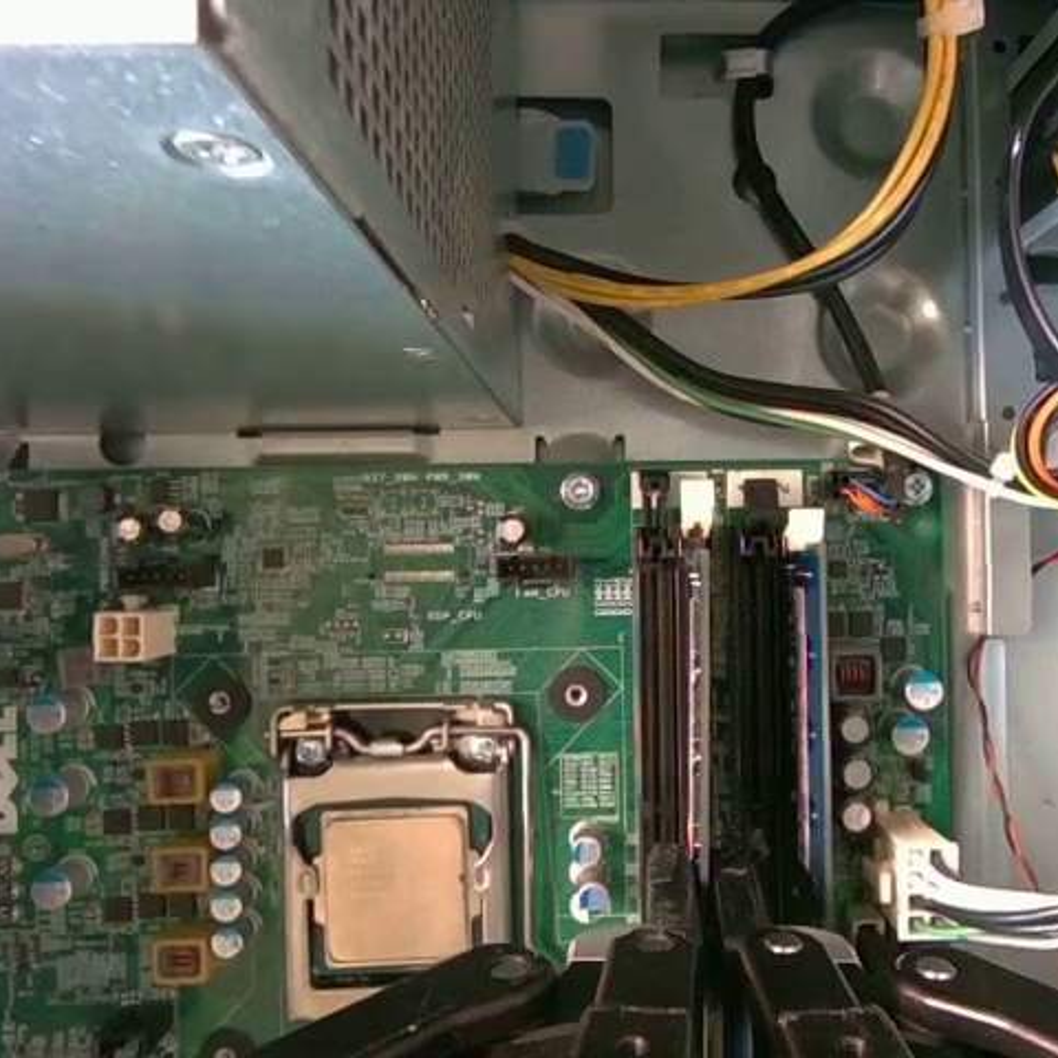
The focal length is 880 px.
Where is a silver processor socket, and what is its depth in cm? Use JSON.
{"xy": [391, 884], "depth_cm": 18.0}
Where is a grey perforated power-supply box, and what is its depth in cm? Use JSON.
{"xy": [212, 199], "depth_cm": 6.6}
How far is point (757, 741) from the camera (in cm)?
17.7
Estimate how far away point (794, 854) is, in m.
0.17
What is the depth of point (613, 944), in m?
0.10
